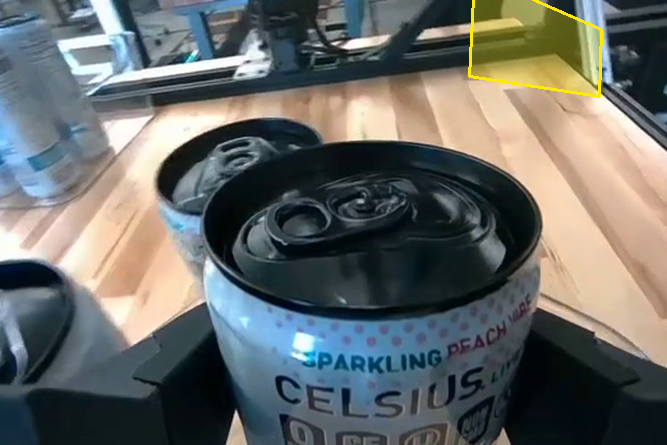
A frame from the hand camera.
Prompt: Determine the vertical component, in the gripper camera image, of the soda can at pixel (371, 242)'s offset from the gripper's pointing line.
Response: Up 2.9 cm

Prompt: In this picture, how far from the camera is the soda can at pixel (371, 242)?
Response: 7.3 cm

